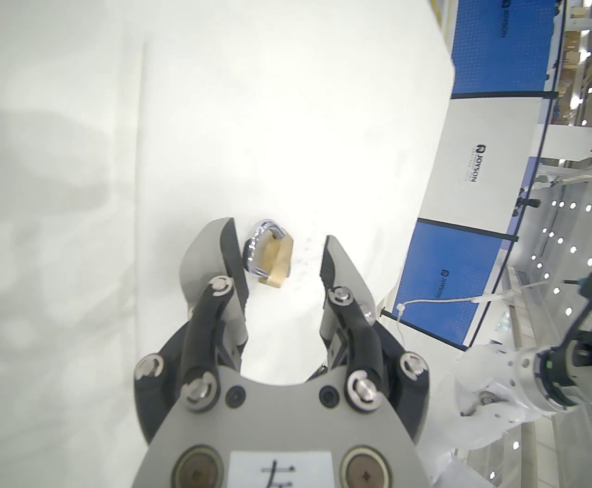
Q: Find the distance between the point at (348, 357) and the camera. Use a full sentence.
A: The z-distance from the camera to the point at (348, 357) is 2.7 inches.
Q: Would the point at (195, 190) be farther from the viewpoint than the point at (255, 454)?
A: Yes
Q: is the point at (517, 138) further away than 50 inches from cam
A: Yes
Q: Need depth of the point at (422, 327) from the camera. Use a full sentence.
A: The distance from the camera to the point at (422, 327) is 123.6 inches.
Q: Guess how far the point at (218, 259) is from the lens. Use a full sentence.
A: The z-distance from the camera to the point at (218, 259) is 4.0 inches.
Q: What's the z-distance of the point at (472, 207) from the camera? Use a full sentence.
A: The depth of the point at (472, 207) is 96.0 inches.
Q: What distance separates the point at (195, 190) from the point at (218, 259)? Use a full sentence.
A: From the point at (195, 190) to the point at (218, 259) it is 2.0 inches.
